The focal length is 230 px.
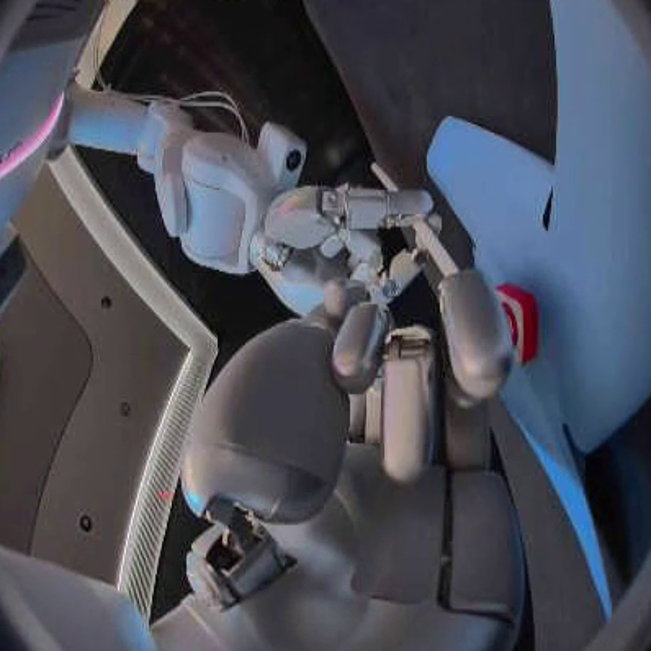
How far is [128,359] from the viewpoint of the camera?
1.112 meters

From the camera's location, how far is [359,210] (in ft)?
0.479

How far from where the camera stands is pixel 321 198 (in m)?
0.143

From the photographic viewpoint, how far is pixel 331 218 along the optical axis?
0.481 feet

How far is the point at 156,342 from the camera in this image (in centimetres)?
133.3

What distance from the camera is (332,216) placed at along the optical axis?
146mm
